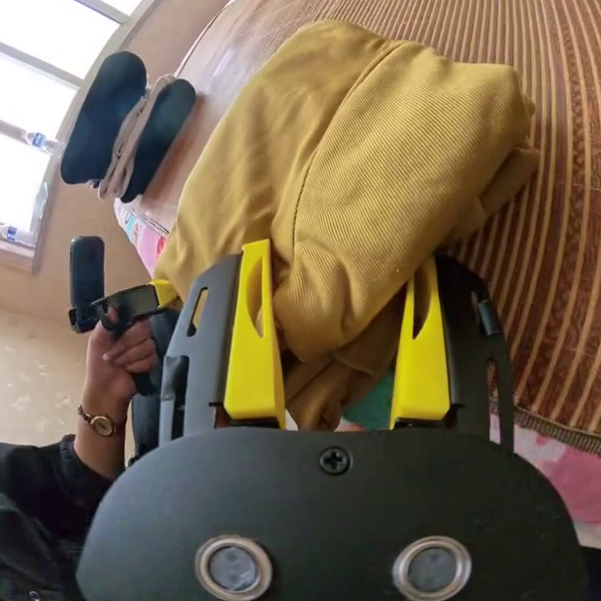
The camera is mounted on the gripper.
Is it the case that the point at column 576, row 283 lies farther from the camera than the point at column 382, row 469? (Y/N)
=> Y
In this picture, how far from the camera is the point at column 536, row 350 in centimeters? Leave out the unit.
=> 8.2
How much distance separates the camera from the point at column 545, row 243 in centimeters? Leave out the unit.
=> 7.9
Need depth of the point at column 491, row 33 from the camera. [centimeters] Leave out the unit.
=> 7.8
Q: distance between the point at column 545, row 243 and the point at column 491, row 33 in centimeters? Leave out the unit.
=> 13.0
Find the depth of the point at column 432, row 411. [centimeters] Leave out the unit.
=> 6.2
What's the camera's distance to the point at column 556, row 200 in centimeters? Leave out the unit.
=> 7.3
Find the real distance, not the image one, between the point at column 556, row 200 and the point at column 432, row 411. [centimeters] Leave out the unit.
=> 9.7
